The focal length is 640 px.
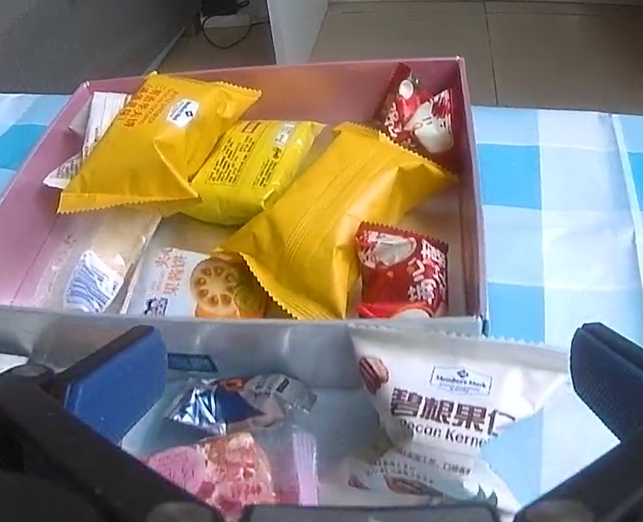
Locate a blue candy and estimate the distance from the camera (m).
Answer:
(236,397), 0.238 m

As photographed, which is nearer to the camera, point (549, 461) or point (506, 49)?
point (549, 461)

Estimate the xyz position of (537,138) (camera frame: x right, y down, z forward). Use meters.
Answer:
(0.130, -0.072, 0.368)

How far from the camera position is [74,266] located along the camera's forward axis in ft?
0.983

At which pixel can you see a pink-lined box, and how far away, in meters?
(286, 337), 0.243 meters

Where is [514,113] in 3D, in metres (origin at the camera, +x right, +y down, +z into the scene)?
(0.123, -0.092, 0.389)

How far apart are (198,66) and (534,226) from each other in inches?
35.65

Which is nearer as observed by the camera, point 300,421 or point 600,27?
point 300,421

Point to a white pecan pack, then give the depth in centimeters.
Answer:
[443, 414], 19.9 centimeters

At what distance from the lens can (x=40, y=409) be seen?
8.4 centimetres

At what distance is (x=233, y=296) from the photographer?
0.962 ft

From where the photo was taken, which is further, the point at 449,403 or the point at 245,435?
the point at 245,435

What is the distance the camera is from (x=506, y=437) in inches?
9.44

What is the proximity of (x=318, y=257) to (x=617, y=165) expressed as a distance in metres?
0.191

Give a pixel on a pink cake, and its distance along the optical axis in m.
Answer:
(219, 467), 0.217 m

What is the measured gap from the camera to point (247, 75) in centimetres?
38.0

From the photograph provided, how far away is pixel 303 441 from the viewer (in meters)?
0.230

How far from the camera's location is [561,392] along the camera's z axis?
24.9cm

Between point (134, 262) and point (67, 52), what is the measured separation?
594 mm

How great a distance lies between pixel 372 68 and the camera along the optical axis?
36.6 centimetres

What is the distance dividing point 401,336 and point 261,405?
59 millimetres
